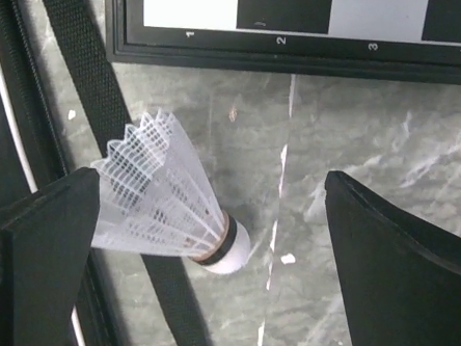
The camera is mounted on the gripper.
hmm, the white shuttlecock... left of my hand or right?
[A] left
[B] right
[A] left
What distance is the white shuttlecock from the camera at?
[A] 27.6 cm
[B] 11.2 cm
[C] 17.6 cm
[C] 17.6 cm
